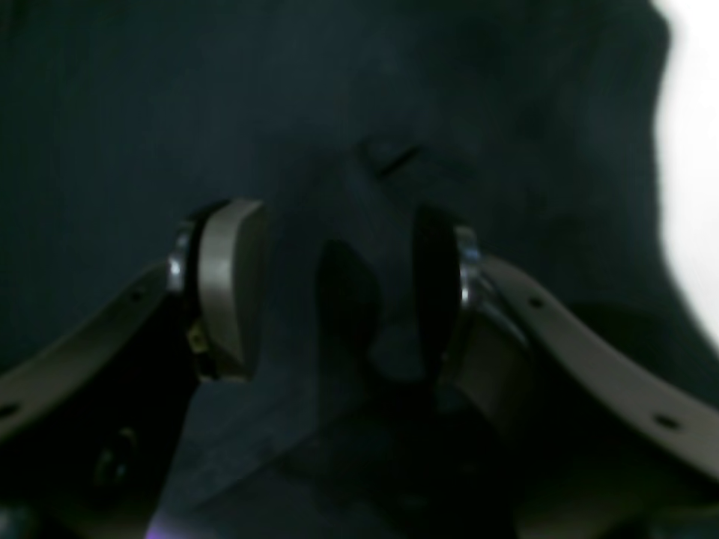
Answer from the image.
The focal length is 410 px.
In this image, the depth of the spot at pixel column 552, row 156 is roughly 146 millimeters.
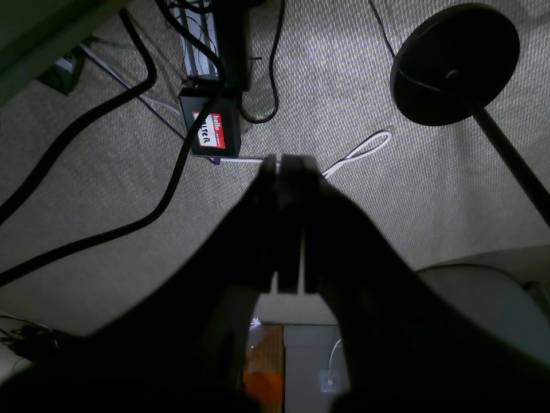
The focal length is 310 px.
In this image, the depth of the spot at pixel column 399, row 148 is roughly 665 millimeters.
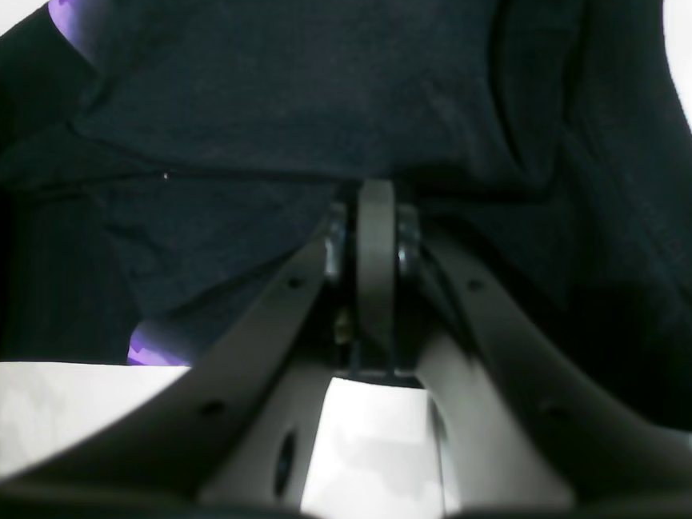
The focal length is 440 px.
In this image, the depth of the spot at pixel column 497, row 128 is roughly 119 millimeters.
